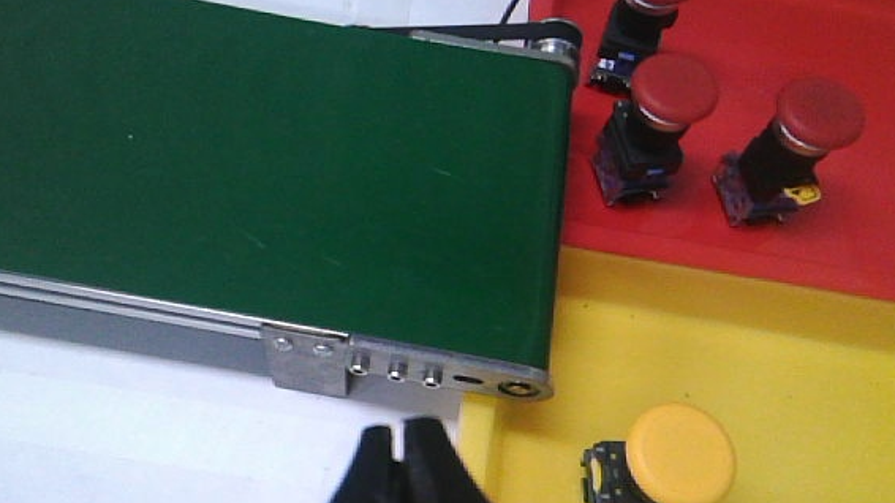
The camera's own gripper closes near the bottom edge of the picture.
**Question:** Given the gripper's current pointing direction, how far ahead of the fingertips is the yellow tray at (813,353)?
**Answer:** 9.4 inches

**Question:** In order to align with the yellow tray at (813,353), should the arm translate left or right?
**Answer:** right

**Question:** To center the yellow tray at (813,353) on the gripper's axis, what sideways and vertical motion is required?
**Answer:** right: 7.7 inches, down: 3.8 inches

